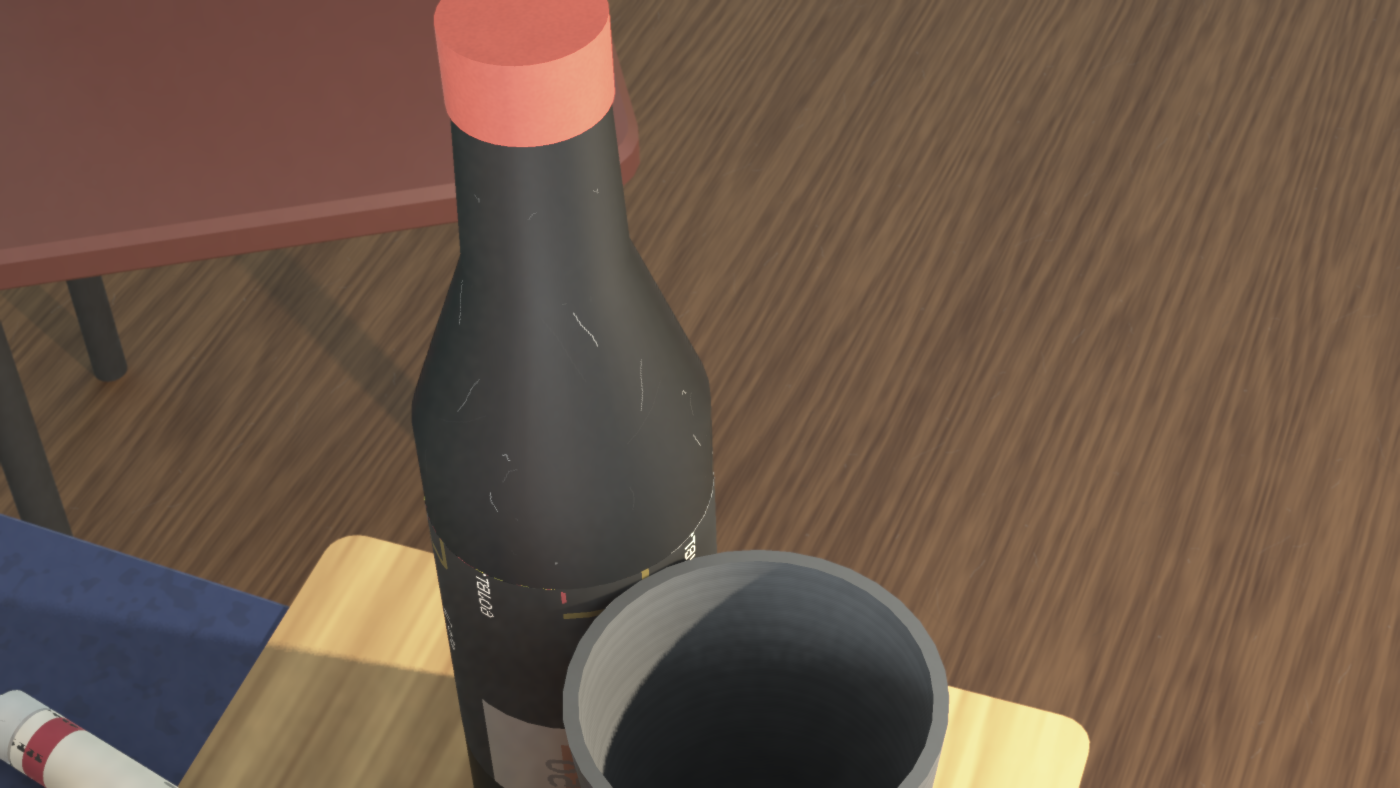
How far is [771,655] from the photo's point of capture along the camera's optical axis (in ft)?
1.529

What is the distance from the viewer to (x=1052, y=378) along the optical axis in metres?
1.849

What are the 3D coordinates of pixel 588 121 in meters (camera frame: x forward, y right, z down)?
(0.387, -0.019, -0.047)

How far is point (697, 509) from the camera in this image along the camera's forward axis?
45.2 centimetres

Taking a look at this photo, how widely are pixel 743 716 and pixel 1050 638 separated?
47.56 inches

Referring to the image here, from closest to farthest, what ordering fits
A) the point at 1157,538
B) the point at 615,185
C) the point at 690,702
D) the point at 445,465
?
the point at 615,185 < the point at 445,465 < the point at 690,702 < the point at 1157,538

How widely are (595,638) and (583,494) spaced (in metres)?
0.030

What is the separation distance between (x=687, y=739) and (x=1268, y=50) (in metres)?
1.818

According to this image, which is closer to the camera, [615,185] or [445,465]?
[615,185]

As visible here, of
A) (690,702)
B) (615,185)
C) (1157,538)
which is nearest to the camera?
(615,185)

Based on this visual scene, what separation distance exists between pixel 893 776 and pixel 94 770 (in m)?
0.200

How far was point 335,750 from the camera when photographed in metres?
0.560

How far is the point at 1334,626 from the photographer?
1655 mm

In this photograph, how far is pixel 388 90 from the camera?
1392 mm

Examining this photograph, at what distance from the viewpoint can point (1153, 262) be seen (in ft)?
6.391

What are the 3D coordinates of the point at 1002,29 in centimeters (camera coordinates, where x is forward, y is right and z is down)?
(219.9, 29.6, -35.7)

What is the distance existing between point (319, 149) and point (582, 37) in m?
0.999

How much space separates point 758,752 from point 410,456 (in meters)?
1.345

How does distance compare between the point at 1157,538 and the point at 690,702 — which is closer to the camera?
the point at 690,702

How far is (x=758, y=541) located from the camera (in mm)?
1731

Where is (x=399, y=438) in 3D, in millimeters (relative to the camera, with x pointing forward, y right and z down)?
(1822, -244, 36)

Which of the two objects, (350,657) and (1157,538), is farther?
(1157,538)

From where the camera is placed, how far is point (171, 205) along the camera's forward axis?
1.318 metres
